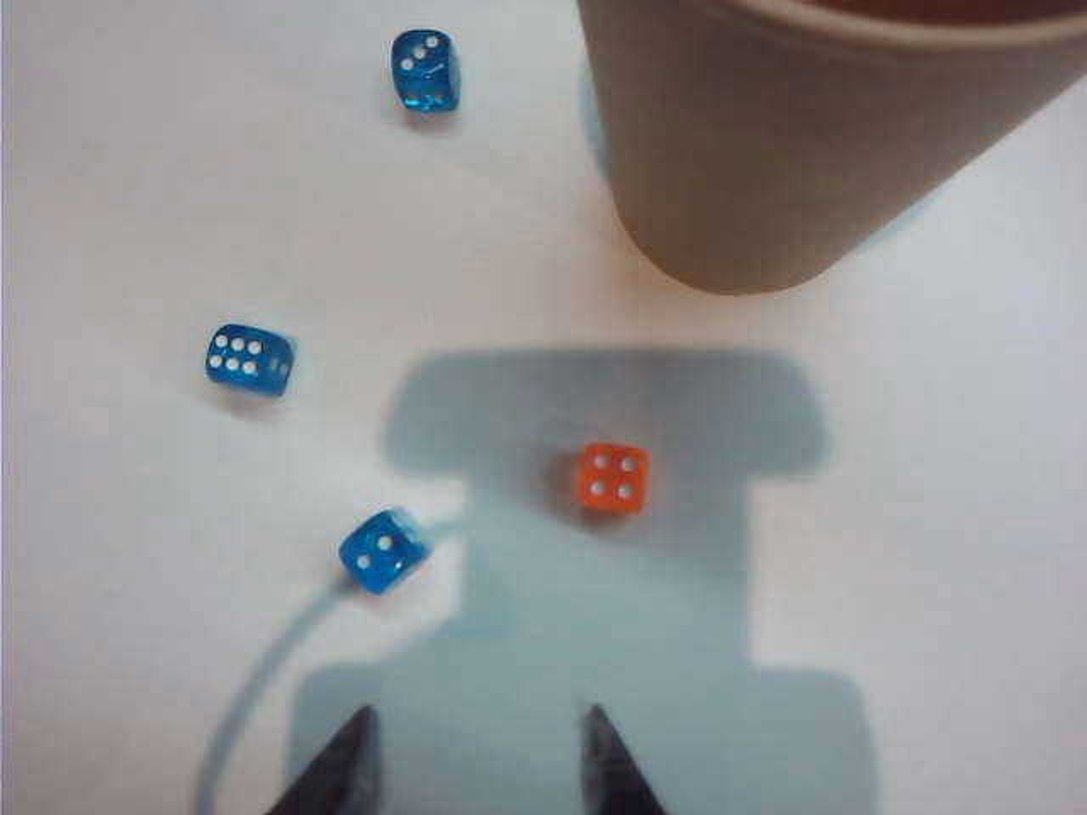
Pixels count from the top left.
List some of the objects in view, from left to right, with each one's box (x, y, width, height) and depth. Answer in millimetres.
blue die: [206, 324, 88, 72]; 144 mm
blue die: [340, 511, 90, 83]; 136 mm
blue die: [392, 29, 68, 83]; 153 mm
brown cup: [579, 0, 508, 294]; 87 mm
orange die: [579, 443, 70, 70]; 136 mm

